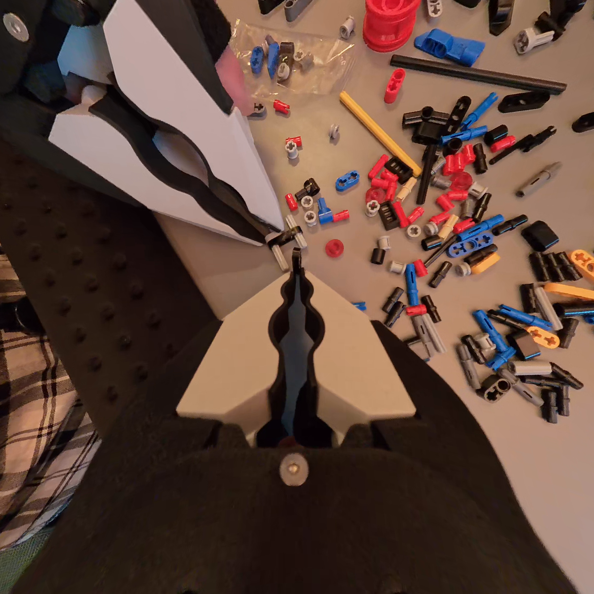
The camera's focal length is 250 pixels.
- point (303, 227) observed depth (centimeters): 15.9
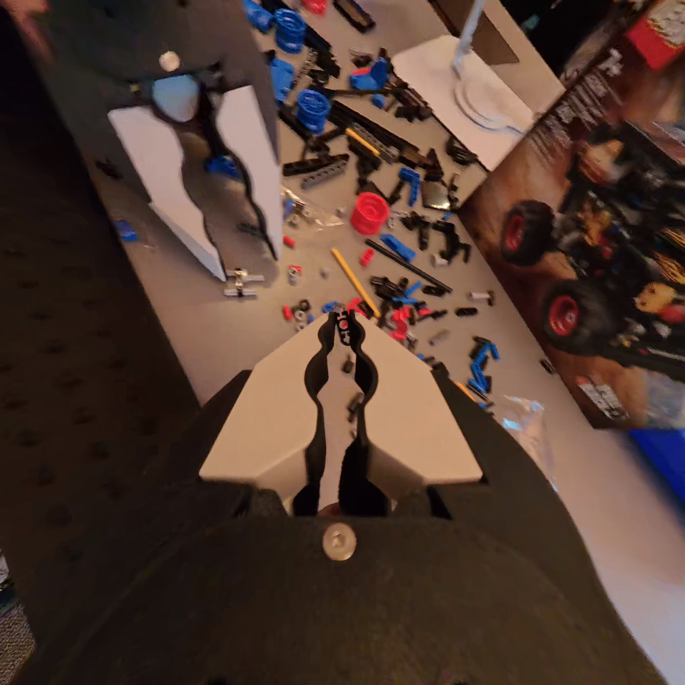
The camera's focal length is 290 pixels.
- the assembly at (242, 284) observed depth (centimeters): 22.0
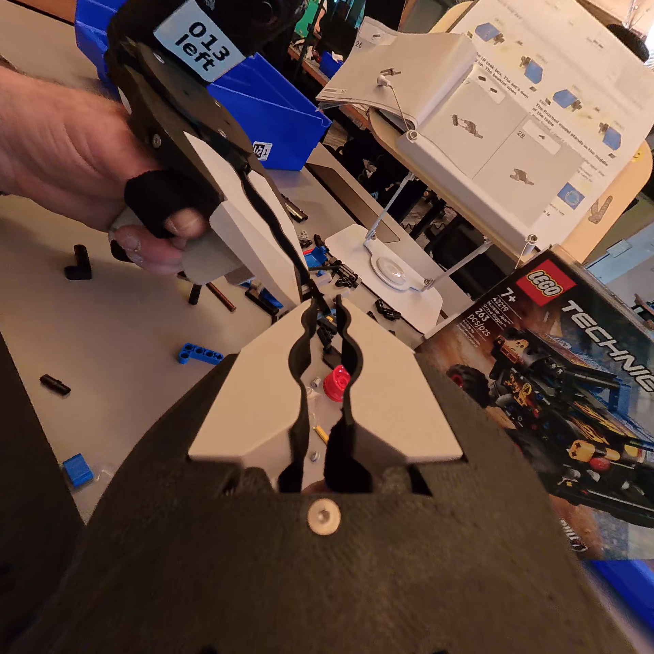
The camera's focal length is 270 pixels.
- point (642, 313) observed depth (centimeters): 431.9
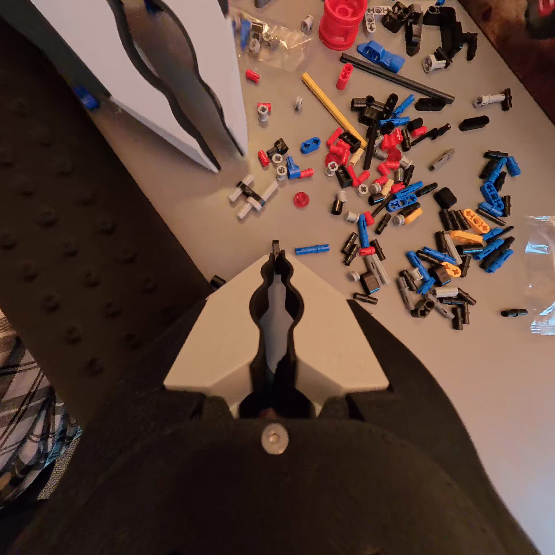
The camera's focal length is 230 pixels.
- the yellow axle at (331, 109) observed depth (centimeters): 17.4
